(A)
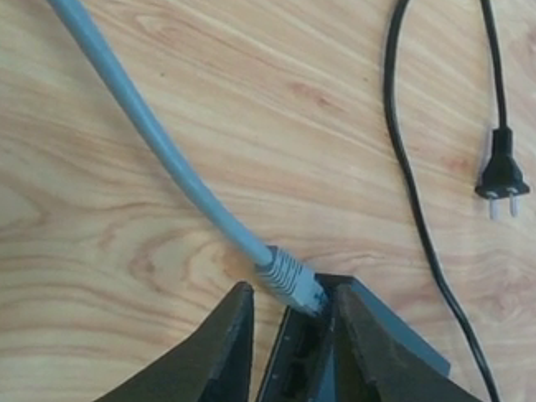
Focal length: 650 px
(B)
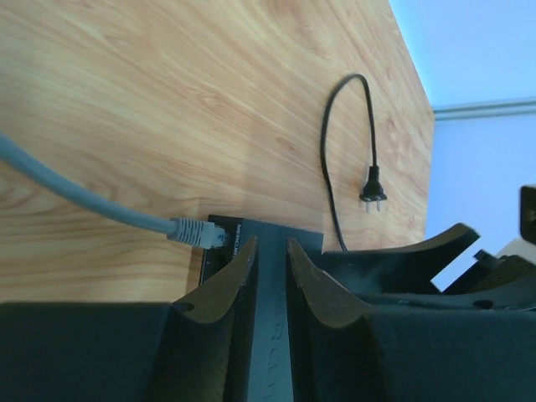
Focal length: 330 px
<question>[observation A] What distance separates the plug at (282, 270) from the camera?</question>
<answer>About 0.214 meters.</answer>
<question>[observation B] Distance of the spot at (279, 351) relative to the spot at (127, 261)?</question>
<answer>About 0.119 meters.</answer>
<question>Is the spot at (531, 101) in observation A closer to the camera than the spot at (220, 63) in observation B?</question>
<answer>No.</answer>
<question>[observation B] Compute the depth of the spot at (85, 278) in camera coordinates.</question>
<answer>About 0.130 meters.</answer>
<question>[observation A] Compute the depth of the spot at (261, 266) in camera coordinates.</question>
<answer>About 0.214 meters.</answer>
